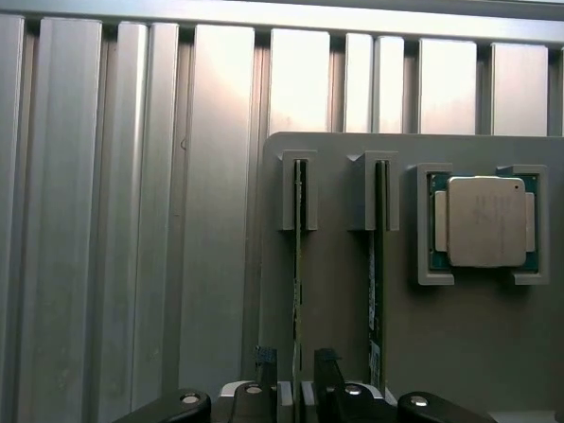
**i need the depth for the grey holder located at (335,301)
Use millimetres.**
183 mm

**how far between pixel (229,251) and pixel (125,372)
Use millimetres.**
80 mm

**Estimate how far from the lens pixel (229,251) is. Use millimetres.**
189 mm

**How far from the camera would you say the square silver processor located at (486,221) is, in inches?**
6.9 in

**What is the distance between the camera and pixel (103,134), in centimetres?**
19.1 cm

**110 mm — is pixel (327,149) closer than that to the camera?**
no

